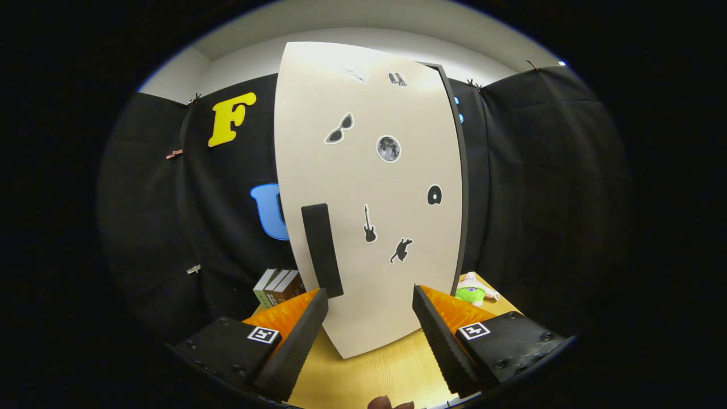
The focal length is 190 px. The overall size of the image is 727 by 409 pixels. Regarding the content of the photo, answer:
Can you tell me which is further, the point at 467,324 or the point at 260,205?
the point at 260,205

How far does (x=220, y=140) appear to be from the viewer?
1.966 feet

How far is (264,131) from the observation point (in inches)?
24.91

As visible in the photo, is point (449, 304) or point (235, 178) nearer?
point (449, 304)

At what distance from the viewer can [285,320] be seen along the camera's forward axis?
0.088m

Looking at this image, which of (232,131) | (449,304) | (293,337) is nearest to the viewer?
(293,337)

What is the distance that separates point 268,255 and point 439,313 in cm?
77.5

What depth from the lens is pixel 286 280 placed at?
531 mm

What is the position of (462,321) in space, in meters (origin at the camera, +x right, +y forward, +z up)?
(0.056, 0.080, -0.073)

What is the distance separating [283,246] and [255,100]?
78.6 cm

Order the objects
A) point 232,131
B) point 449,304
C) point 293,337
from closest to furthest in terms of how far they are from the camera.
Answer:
point 293,337 → point 449,304 → point 232,131

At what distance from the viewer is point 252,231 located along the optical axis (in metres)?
0.676

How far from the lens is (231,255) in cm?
66.7

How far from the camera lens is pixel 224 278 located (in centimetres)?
66.5

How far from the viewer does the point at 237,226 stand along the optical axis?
0.661 metres

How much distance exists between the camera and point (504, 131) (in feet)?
2.534

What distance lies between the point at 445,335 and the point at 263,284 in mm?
592

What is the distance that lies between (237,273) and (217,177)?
51.7cm

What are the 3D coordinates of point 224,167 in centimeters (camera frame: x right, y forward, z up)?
(-63.0, 62.2, 22.6)

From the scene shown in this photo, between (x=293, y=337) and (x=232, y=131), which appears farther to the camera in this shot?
(x=232, y=131)

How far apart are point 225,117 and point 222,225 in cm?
59.6

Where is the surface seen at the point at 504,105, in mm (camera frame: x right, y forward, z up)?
(803, 683, 719)

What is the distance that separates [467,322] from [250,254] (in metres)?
0.843
